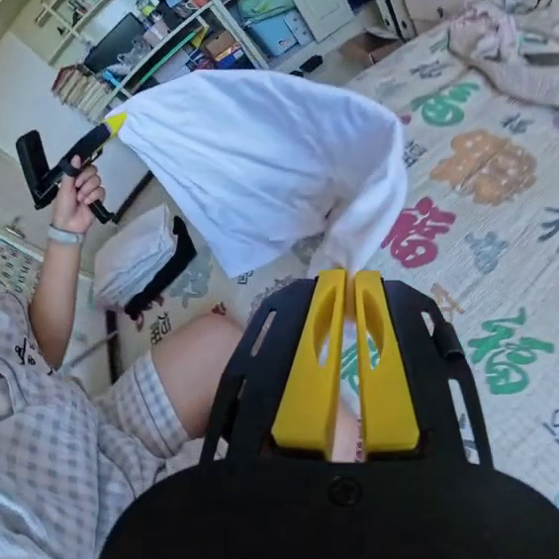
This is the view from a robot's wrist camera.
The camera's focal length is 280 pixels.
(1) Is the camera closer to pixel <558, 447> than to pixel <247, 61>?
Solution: yes
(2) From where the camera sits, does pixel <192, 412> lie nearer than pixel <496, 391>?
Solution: no
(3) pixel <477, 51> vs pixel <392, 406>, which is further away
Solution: pixel <477, 51>
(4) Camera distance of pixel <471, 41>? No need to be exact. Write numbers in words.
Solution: forty-four centimetres
